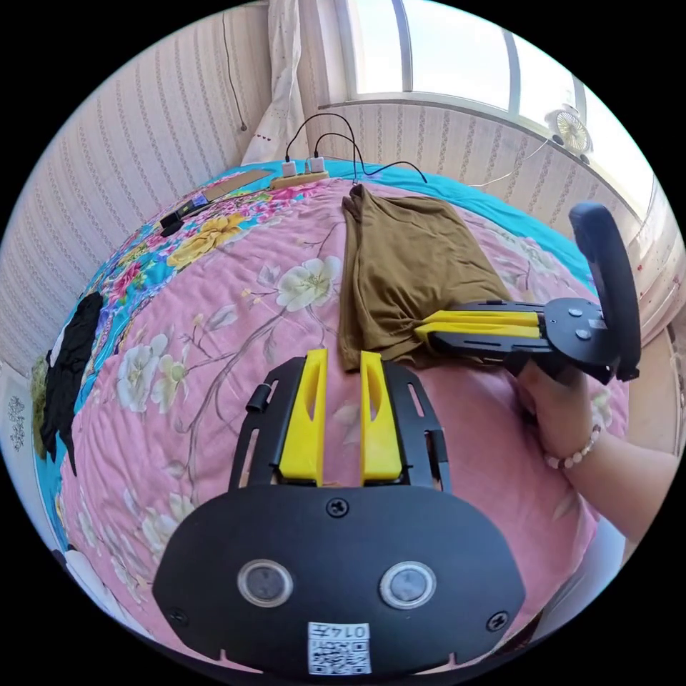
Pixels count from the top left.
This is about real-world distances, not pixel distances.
* **distance between the spot at (344,356) and the spot at (259,206):** 0.513 m
* **the spot at (504,334) depth estimate:** 0.128 m
* **the spot at (508,468) vs the spot at (259,206) farther:** the spot at (259,206)
* **the spot at (374,179) / the spot at (504,334) distance:** 0.561 m
* **3D dist the spot at (347,213) to the spot at (294,507):** 0.393 m
* **the spot at (374,179) distance from lens:** 0.441 m
* **distance from camera to the spot at (347,213):** 0.312 m
